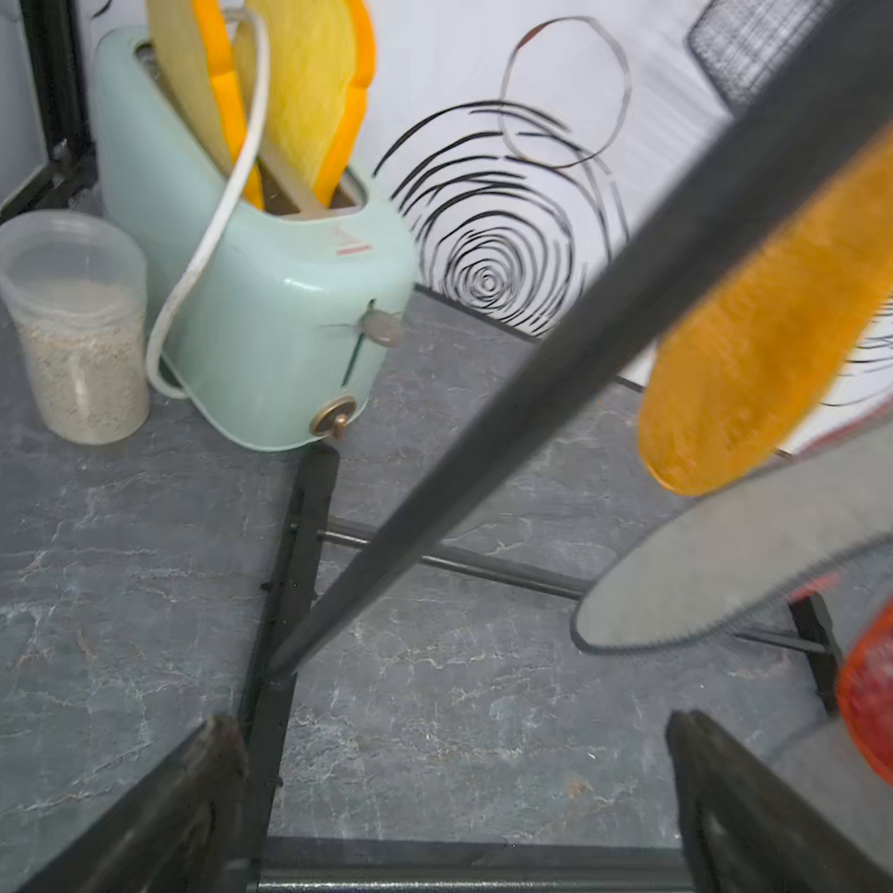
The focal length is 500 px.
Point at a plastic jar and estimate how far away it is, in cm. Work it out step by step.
Pixel: (68, 268)
Endpoints: (21, 343), (145, 302)
Apparent span = √((145 − 21)² + (343 − 302)²) = 131 px
Real span ≈ 6.5 cm
Depth = focal length × real span ÷ apparent span = 500 × 6.5 ÷ 131 = 24.8 cm
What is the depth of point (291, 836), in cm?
27.9
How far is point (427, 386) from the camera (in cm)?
49.5
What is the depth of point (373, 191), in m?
0.33
